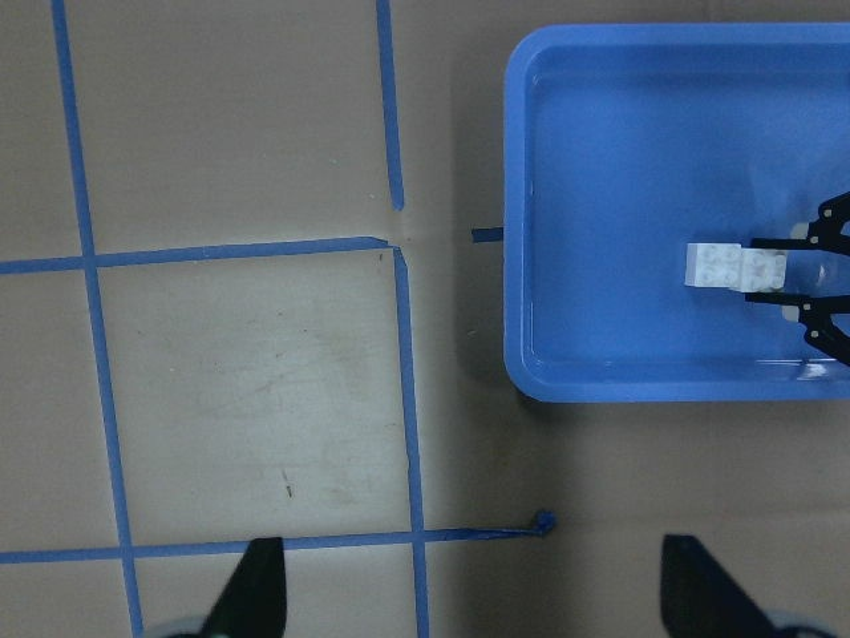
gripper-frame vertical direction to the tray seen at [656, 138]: Up
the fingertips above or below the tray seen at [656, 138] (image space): Below
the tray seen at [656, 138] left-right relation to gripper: Right
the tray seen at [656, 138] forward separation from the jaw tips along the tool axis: 31.9 cm
